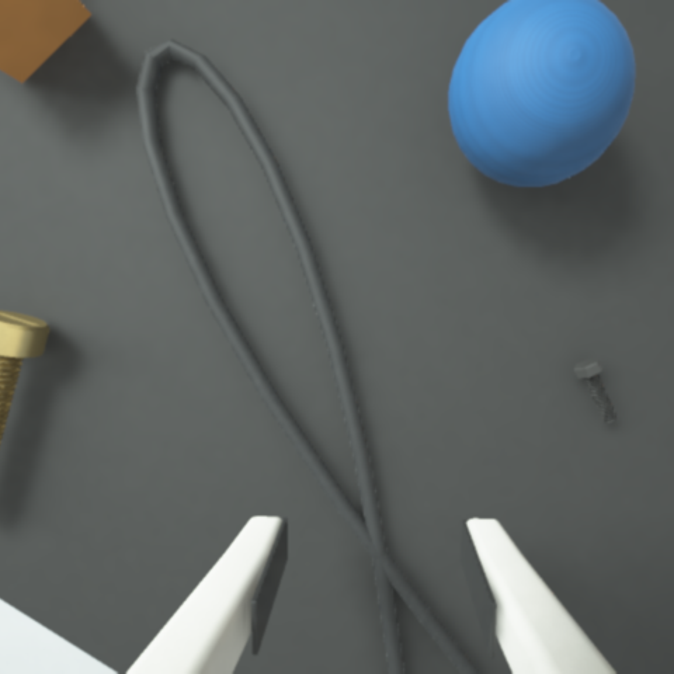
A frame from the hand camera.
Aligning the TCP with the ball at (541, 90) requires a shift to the right.
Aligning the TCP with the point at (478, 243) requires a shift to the right.
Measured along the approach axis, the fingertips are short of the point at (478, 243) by 2 inches.
